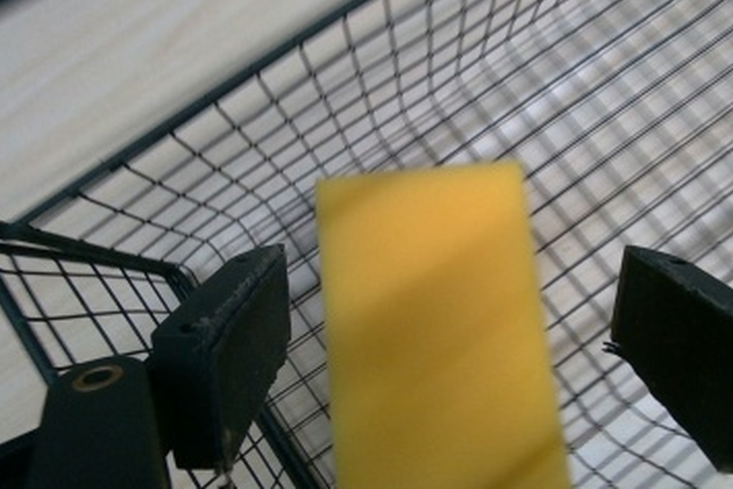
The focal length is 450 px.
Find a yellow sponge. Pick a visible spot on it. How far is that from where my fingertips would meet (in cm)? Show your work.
Where the fingertips would meet: pixel (451, 271), depth ≈ 11.4 cm
Yellow sponge: pixel (444, 411), depth ≈ 13.2 cm
Ahead = object depth - fingertip depth = 13.2 - 11.4 = 1.8 cm
Right of the fingertips ≈ 0.0 cm
Down from the fingertips ≈ 4.3 cm
Distance = √(ahead² + right² + down²) = √(1.8² + 0.0² + 4.3²) = 4.7 cm
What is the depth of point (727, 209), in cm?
17.3
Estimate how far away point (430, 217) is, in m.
0.14
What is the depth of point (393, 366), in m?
0.14
